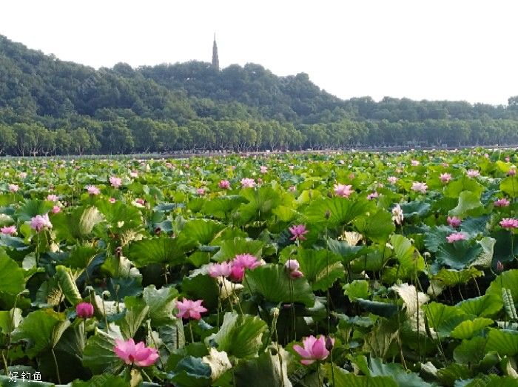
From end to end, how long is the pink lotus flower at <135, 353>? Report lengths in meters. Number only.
0.22

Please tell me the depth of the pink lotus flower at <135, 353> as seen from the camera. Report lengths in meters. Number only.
4.46

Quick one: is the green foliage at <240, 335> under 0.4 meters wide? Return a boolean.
True

